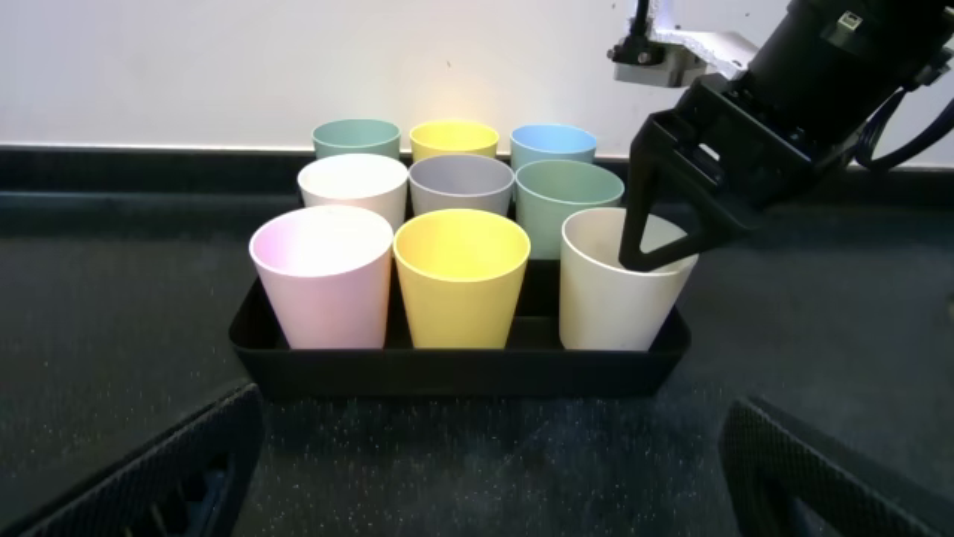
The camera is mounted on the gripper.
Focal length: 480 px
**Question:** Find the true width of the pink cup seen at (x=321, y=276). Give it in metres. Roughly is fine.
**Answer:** 0.06m

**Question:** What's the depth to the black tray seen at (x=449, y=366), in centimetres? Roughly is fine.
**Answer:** 26cm

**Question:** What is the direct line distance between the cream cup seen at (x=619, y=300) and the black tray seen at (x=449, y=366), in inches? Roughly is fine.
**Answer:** 4in

